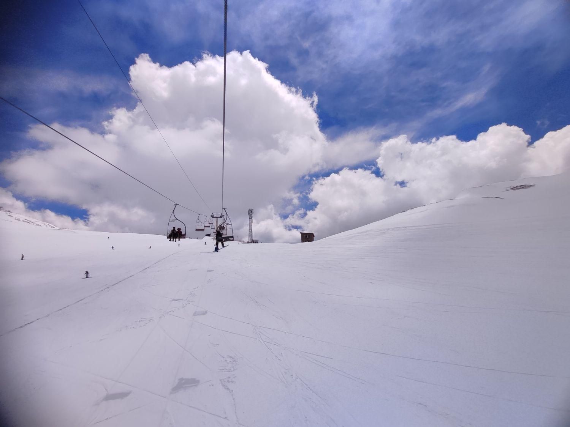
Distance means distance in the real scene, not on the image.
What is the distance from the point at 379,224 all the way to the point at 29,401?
14329 millimetres

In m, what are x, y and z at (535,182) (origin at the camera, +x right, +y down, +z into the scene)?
(12.81, -1.58, 10.49)

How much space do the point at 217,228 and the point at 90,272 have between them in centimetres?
883

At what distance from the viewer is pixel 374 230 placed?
38.8 feet

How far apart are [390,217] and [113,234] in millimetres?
31792

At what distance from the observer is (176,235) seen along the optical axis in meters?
27.2

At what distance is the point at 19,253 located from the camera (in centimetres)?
1069

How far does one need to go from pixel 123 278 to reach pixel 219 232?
28.7 ft

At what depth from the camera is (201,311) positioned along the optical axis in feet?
13.4

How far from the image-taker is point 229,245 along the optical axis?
21547mm

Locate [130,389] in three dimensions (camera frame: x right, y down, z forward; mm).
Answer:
(-1678, 1906, 2221)

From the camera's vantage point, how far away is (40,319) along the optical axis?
3.82 metres

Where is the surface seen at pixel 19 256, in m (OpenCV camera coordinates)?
(-13.17, 2.11, 10.16)

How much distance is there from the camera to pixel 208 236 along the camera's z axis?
139 feet

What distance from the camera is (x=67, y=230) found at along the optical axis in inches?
885

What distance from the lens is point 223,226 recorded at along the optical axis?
2730 cm
